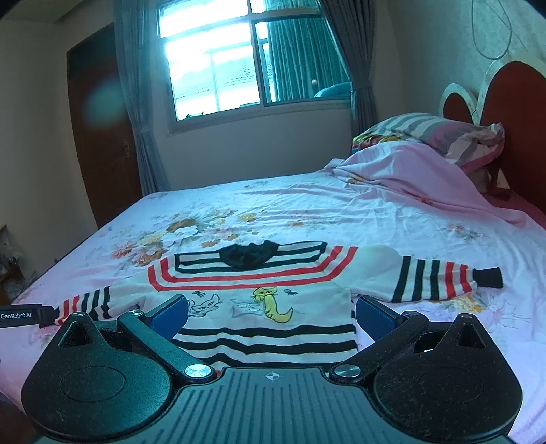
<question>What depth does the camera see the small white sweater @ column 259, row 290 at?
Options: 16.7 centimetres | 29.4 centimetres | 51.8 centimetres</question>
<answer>51.8 centimetres</answer>
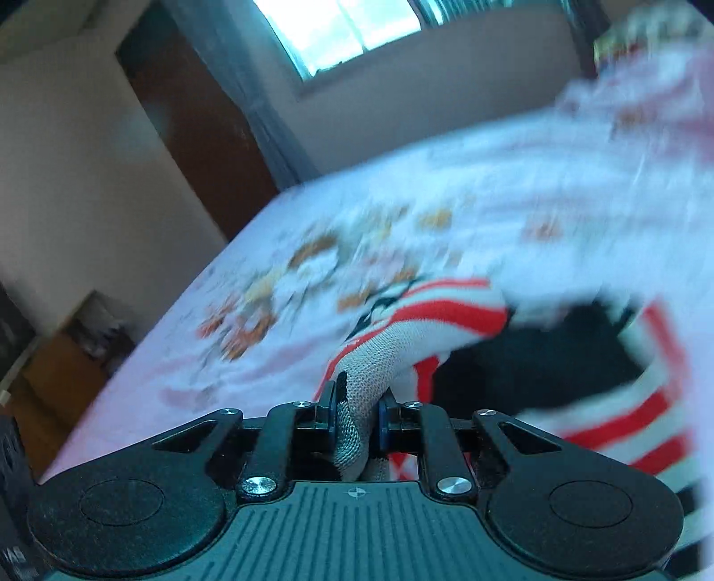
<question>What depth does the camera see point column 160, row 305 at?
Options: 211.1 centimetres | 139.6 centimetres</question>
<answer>211.1 centimetres</answer>
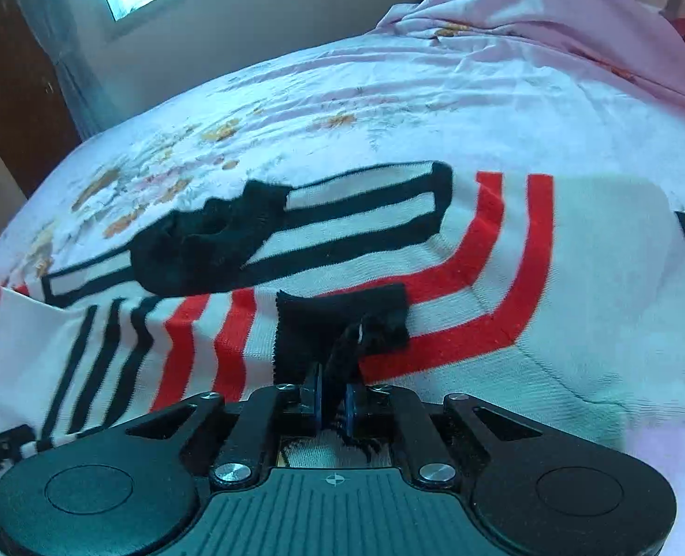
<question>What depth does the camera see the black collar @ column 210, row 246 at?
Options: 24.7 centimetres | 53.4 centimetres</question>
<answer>24.7 centimetres</answer>
